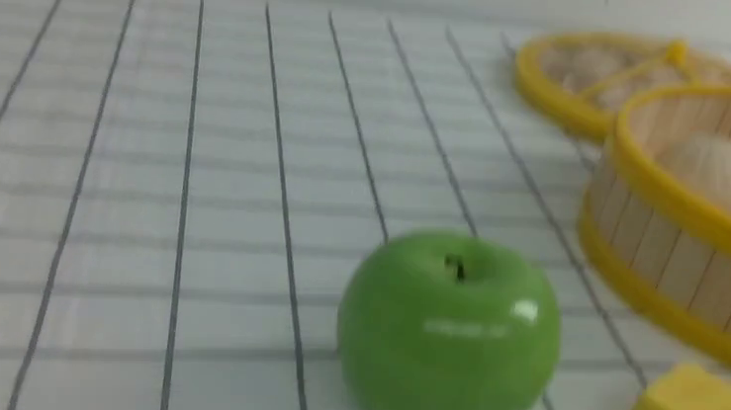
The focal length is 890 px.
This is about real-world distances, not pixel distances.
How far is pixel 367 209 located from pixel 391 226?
0.060ft

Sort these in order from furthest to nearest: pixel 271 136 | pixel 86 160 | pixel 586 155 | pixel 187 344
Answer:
1. pixel 586 155
2. pixel 271 136
3. pixel 86 160
4. pixel 187 344

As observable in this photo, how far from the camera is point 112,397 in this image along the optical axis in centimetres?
32.0

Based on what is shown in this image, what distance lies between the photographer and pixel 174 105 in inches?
21.26

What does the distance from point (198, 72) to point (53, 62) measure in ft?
0.278

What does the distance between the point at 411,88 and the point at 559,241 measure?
0.199 meters

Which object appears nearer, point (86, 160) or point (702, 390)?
point (702, 390)

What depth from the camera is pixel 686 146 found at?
1.488 ft

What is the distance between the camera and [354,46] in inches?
26.63

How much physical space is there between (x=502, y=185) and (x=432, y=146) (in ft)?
0.179

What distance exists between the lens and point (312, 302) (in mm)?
387

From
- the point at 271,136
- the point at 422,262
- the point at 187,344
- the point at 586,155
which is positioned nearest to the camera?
the point at 422,262

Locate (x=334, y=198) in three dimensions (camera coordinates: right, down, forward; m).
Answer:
(-0.016, -0.004, 0.472)

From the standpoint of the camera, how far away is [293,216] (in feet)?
1.473

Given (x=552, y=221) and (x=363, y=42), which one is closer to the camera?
(x=552, y=221)

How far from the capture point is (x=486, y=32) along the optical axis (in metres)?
0.756

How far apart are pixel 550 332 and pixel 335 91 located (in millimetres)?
327

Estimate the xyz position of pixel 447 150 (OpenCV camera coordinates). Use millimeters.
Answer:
(50, -33, 545)

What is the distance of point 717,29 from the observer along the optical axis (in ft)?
2.737

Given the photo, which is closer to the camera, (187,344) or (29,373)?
(29,373)

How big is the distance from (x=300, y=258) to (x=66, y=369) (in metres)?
0.122

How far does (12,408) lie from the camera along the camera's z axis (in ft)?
1.012

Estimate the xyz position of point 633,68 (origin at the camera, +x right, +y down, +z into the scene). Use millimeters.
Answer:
(194, -99, 643)
